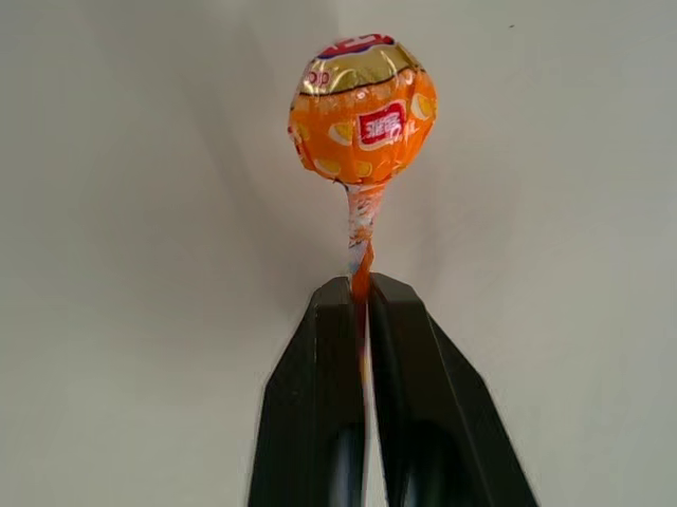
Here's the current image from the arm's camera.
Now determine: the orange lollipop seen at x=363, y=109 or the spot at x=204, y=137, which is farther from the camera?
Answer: spot at x=204, y=137
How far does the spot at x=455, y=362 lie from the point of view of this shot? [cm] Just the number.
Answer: 6.8
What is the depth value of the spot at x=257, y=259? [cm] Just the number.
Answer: 10.7
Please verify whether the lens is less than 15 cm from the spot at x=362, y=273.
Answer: Yes.
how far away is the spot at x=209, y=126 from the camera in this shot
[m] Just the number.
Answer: 0.102
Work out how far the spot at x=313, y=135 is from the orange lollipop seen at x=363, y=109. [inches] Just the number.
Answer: 0.4
